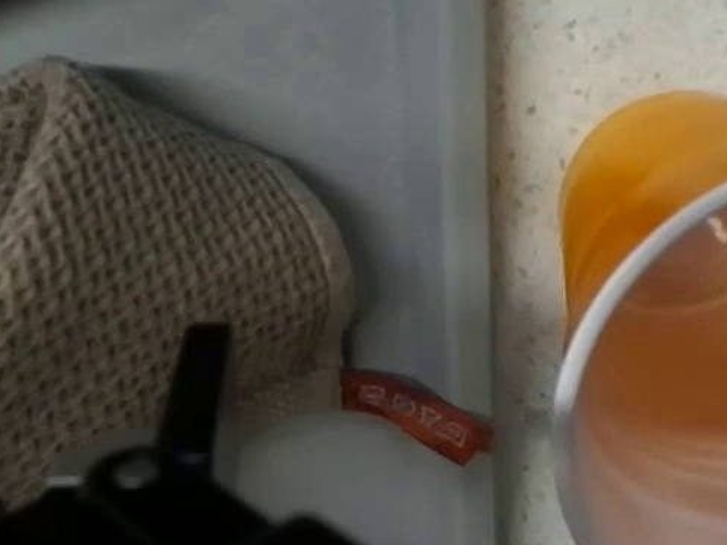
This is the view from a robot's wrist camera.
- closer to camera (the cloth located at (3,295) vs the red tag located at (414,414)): the cloth
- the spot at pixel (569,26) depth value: 263 mm
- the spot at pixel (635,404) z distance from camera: 238 mm
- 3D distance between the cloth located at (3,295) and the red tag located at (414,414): 118 mm
